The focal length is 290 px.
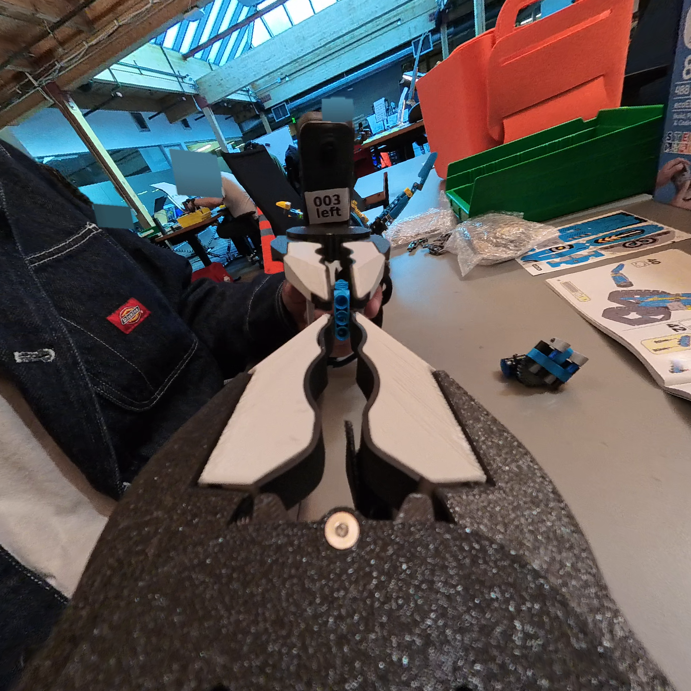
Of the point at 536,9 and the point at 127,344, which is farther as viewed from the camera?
the point at 536,9

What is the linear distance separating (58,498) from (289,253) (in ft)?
0.86

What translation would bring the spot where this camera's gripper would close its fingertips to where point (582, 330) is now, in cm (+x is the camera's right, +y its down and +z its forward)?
(22.8, 0.1, 12.6)

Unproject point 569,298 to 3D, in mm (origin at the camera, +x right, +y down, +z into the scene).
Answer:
(243, -51, 315)

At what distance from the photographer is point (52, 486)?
225 millimetres

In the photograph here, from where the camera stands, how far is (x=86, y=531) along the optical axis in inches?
9.11

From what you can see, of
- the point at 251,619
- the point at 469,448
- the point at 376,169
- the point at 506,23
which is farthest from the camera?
the point at 376,169

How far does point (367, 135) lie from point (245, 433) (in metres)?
4.71

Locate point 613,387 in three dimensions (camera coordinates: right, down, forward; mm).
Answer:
(208, 32, 225)

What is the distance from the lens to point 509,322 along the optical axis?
32.1 cm

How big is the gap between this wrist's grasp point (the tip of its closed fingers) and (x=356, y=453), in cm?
14.7

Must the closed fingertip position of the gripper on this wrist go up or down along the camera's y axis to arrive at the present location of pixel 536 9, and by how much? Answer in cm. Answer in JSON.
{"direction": "up", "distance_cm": 543.6}

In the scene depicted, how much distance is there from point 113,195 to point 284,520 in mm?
6394

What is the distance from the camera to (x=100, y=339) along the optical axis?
0.26m

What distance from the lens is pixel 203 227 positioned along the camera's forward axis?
3.16m

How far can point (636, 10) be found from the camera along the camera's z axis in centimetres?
242.2

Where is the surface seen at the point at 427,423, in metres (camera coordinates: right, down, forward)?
(0.022, 0.021, 0.077)

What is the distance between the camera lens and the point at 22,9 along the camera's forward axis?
3078mm

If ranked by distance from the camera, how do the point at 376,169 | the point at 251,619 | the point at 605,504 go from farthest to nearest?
the point at 376,169 > the point at 605,504 > the point at 251,619

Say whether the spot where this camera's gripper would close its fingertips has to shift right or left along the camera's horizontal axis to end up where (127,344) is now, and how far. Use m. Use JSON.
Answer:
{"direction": "left", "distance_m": 0.209}

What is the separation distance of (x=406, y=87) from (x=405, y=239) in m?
3.62

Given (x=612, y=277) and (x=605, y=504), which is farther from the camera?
(x=612, y=277)

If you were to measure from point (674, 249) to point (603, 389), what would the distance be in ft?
0.77

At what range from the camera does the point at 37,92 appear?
3.96 meters

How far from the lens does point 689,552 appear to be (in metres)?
0.14

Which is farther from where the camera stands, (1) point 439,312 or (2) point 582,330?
(1) point 439,312

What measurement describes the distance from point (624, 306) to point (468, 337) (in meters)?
0.14
